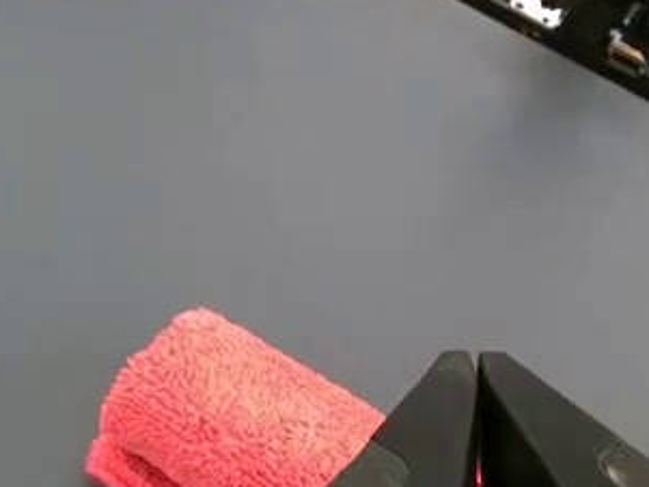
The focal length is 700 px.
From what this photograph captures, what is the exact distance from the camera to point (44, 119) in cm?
35.4

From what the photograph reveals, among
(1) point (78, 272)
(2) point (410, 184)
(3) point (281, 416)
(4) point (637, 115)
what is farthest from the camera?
(4) point (637, 115)

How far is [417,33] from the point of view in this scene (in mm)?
577

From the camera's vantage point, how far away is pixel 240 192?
1.173 feet

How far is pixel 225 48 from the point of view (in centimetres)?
45.8

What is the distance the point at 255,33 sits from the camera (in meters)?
0.486

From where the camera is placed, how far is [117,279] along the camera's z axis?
0.968ft

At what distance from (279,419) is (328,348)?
0.098 m

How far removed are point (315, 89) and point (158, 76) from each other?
0.098 meters

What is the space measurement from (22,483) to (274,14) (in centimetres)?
38.3

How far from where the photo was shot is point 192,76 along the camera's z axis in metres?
0.422

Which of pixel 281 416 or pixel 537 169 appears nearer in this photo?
pixel 281 416

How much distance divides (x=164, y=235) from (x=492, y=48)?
399 millimetres

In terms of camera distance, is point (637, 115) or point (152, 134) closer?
point (152, 134)

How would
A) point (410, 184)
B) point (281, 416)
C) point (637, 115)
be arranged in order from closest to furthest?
point (281, 416) < point (410, 184) < point (637, 115)

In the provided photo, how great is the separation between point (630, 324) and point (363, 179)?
17.4 cm

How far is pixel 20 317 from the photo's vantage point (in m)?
0.268

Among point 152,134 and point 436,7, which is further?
point 436,7

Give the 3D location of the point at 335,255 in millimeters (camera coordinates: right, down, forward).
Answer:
(6, 6, 345)

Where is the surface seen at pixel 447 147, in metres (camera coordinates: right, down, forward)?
(0.082, -0.063, 0.457)

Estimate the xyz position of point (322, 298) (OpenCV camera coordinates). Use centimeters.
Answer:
(0.0, 2.5, 32.1)

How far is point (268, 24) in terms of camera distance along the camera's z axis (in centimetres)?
50.0

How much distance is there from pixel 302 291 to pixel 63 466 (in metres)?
0.125
